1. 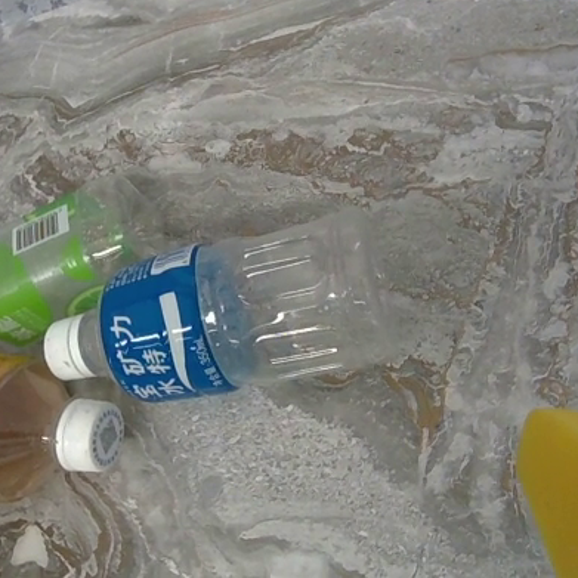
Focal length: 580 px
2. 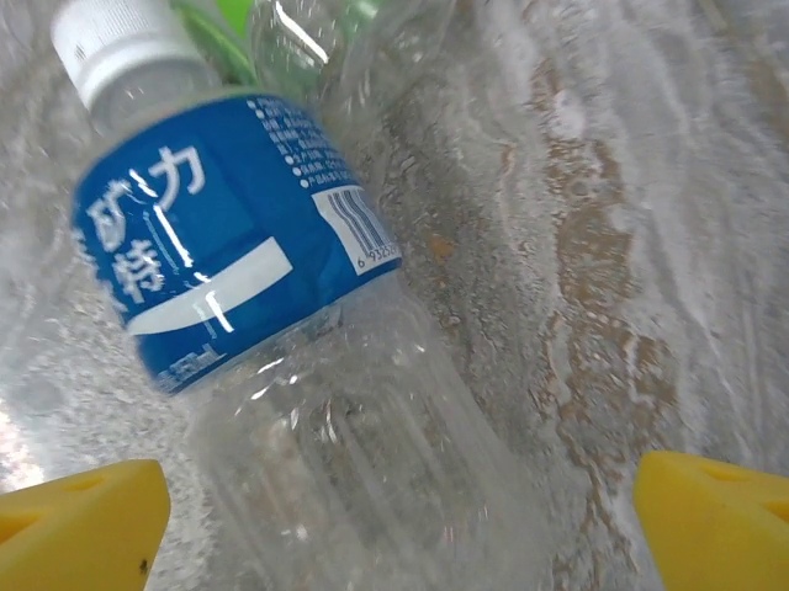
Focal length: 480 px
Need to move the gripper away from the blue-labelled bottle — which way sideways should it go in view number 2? Right
